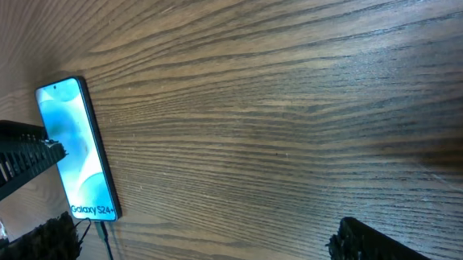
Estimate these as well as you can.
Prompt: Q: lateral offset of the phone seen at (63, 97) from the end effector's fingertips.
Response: 0.156 m left

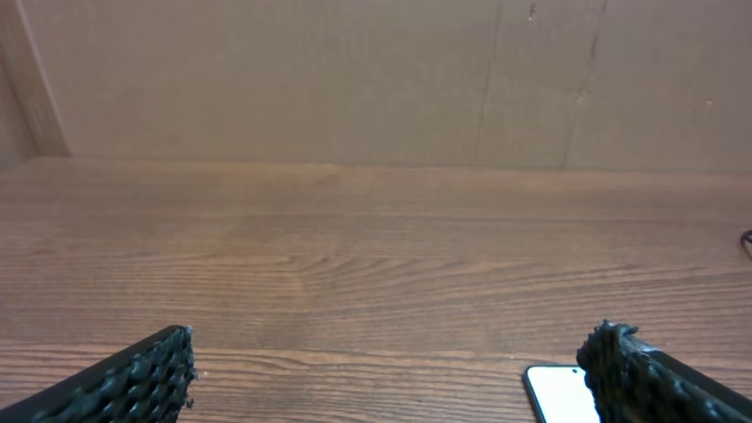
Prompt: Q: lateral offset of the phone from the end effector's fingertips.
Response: 0.126 m right

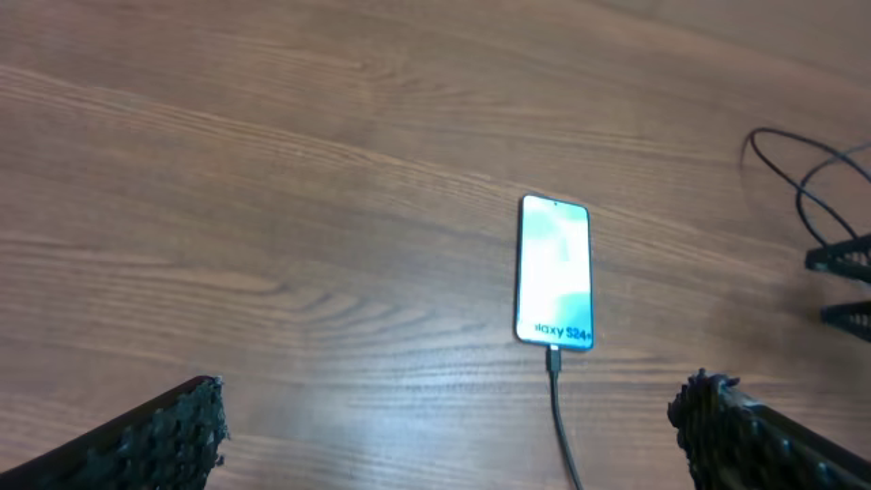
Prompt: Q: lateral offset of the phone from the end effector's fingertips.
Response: 0.115 m right

